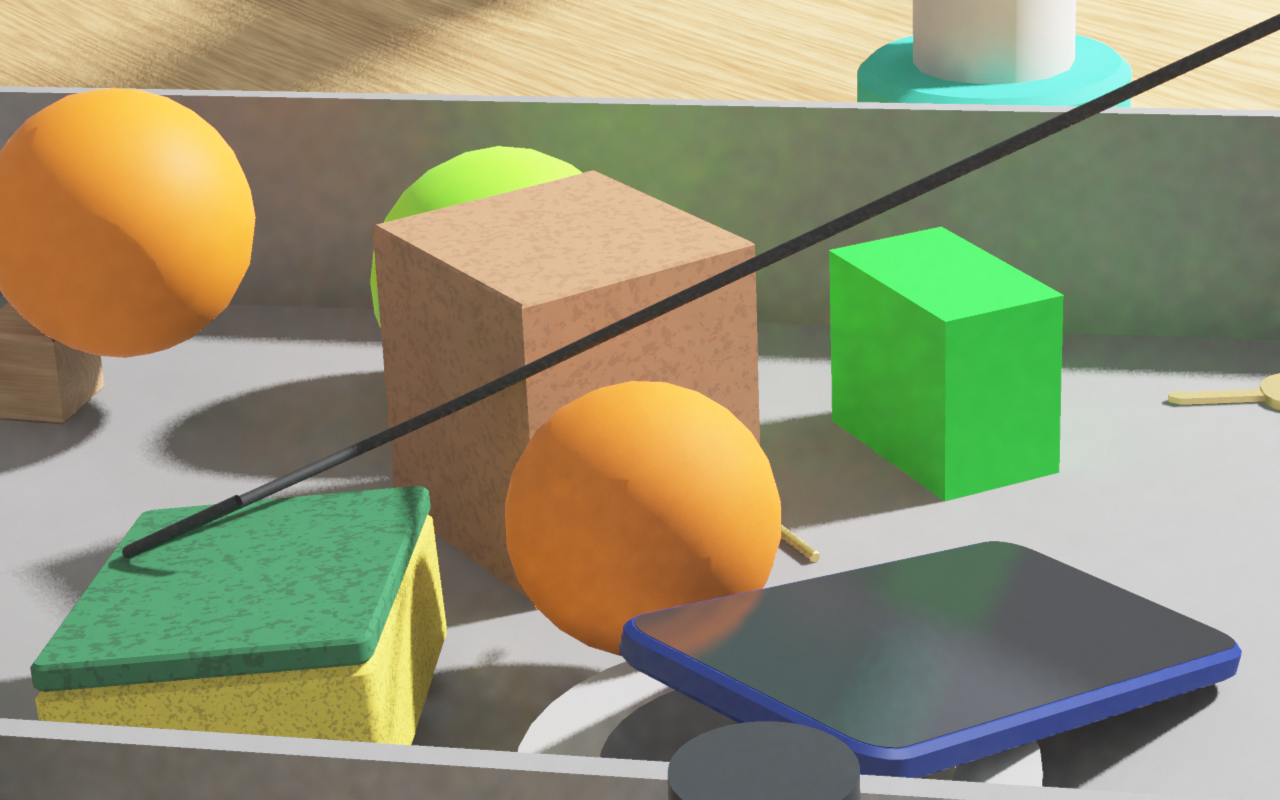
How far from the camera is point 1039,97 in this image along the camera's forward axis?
0.984m

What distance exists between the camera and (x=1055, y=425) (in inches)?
30.09

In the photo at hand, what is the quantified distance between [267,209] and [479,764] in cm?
43.1

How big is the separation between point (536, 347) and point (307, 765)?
197mm

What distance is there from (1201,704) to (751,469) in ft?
0.398

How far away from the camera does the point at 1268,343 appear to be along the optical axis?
85.0 centimetres

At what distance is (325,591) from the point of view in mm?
604

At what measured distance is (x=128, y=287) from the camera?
0.783 m

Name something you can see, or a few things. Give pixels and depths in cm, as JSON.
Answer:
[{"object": "block", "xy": [946, 362], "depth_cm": 74.1}]

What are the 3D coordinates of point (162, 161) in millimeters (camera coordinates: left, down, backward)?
(135, -67, -782)

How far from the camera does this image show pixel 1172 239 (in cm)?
84.5

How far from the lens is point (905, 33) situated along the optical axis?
1190 millimetres

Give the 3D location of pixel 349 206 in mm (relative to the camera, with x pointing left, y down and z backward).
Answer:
(94, -63, -894)

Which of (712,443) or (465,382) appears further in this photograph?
(465,382)

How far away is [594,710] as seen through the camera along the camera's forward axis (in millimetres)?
612

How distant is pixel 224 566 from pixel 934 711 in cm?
16.9

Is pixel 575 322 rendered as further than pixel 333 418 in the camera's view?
No

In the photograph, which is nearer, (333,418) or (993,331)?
(993,331)
